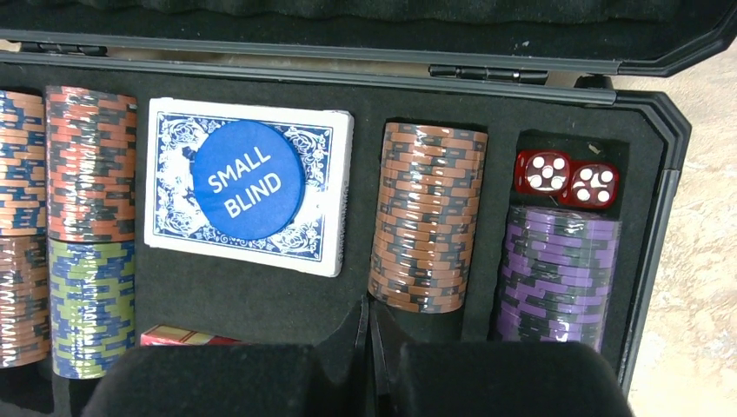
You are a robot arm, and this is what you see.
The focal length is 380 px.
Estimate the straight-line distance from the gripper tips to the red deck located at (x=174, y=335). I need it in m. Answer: 0.099m.
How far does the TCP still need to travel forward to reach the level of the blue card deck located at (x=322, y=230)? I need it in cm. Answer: 2.5cm.
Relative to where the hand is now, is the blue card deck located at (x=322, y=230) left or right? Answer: Left.
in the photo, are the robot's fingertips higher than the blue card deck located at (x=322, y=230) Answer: No.
